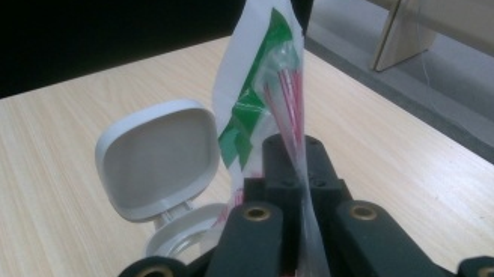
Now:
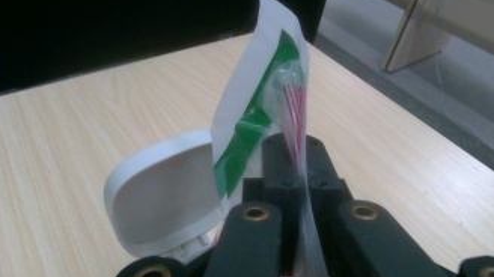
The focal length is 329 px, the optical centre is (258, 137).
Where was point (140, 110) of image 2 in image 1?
[132, 107]
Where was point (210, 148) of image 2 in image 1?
[187, 114]
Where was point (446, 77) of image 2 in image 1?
[434, 74]
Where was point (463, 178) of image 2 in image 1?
[439, 157]
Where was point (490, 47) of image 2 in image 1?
[473, 42]
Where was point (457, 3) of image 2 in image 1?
[438, 1]
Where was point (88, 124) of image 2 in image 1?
[82, 121]
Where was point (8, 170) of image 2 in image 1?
[7, 166]
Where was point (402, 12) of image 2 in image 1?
[387, 13]
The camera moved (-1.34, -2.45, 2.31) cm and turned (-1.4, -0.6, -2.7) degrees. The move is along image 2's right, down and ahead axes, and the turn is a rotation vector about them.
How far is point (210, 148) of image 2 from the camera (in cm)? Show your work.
Same point in image 1: (187, 114)
Lens distortion: small
Without the rotation = (187, 114) rotated by (1.4, 0.6, 2.7) degrees = (192, 103)
Parallax in y = 103 - 148 = -45 px
Pixels from centre = 103 - 137 = -34 px
Depth = (focal length * move down - pixels from centre * move ahead) / parallax = (329 * (-2.45) - (-34) * 2.31) / (-45) = (-806.05 - (-78.54)) / (-45) = -727.51 / (-45) = 16.2 cm
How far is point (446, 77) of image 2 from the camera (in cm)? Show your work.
Same point in image 1: (434, 74)
Lens distortion: small
Without the rotation = (434, 74) rotated by (1.4, 0.6, 2.7) degrees = (442, 74)
Parallax in x = 442 - 446 = -4 px, too small to triangulate
Depth by eye ≈ 198.2 cm
